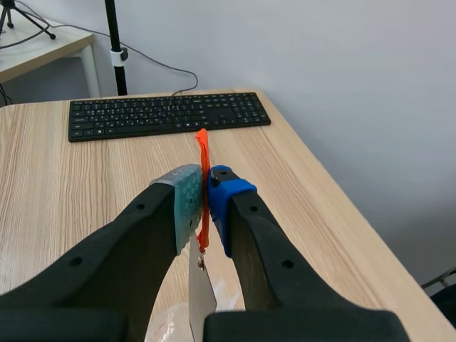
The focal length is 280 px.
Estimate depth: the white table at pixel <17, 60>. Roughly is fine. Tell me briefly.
688 mm, roughly.

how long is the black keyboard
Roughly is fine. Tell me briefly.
Maybe 415 mm.

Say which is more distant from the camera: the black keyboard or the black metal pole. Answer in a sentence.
I'd go with the black metal pole.

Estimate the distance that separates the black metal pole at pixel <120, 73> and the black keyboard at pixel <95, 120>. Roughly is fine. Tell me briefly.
Just about 171 mm.

